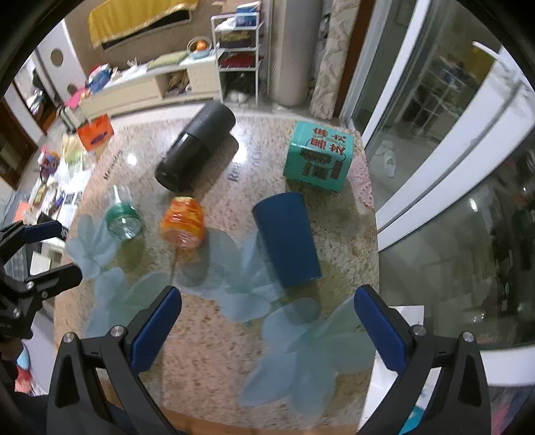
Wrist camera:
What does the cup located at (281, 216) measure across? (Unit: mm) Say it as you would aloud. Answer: sixty-two millimetres
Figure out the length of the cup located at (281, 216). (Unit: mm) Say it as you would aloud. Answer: one hundred twelve millimetres
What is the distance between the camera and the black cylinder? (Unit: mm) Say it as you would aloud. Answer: three hundred nine millimetres
